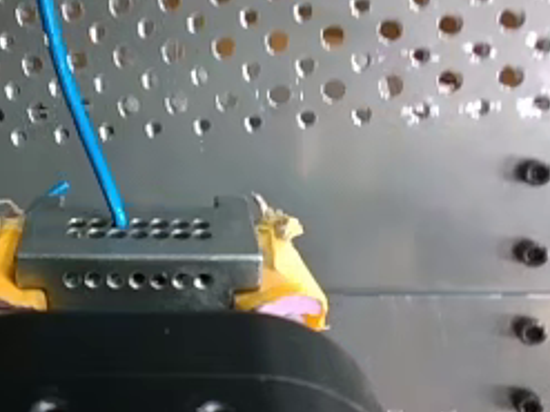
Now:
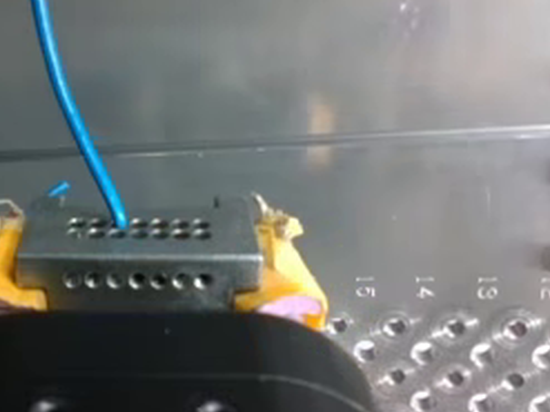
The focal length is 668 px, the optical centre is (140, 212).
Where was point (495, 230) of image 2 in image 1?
[453, 370]
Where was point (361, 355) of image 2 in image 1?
out of view
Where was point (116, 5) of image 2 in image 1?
[117, 160]
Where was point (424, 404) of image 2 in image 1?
out of view
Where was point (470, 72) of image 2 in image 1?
[429, 233]
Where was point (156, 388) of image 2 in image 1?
on the gripper
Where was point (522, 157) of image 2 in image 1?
[475, 307]
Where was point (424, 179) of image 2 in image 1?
[390, 322]
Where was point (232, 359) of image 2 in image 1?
on the gripper
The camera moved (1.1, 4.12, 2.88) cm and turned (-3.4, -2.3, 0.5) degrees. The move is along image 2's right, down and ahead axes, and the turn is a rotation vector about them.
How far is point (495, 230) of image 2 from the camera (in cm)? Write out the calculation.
Match in image 1: (453, 370)
Lens distortion: small
Corrected for the turn = (453, 370) rotated by (3.4, 2.3, -0.5) degrees = (483, 329)
Shift in y = 329 − 230 = 99 px
Pixels from centre = 329 − 212 = 117 px
Depth = (focal length × move down − pixels from centre × move ahead) / shift = (668 × 4.12 − 117 × 2.88) / 99 = (2752.16 − 336.96) / 99 = 2415.2 / 99 = 24.4 cm
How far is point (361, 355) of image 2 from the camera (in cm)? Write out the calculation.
Match in image 1: out of view, so can't triangulate
Depth by eye ≈ 27.4 cm
